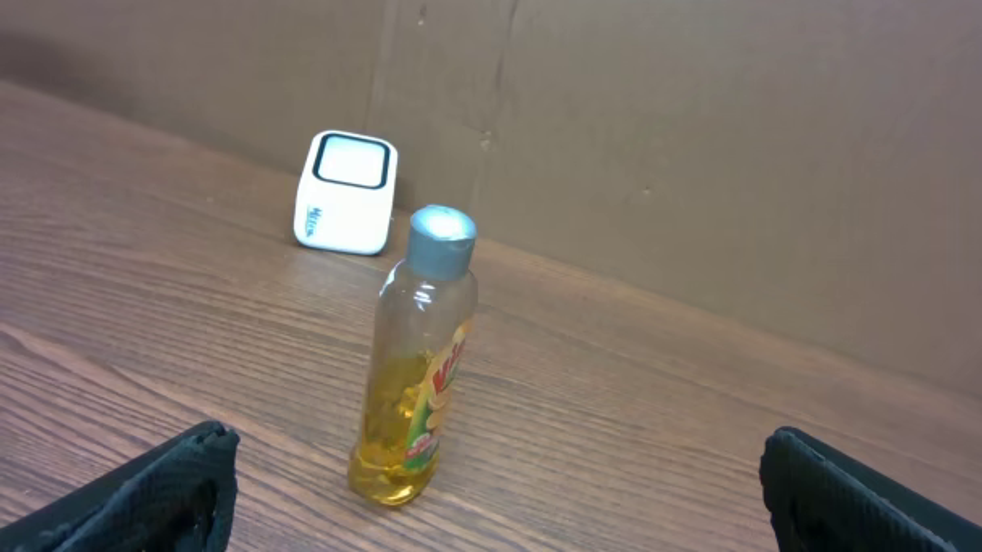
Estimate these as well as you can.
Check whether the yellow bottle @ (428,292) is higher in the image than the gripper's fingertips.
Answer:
Yes.
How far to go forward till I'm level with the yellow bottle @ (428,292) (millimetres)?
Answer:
140 millimeters.
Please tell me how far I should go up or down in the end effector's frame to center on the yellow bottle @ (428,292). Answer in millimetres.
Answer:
43 millimeters down.
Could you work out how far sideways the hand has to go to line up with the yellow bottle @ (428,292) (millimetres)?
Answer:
39 millimeters left.
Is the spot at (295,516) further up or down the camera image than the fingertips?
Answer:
Down.
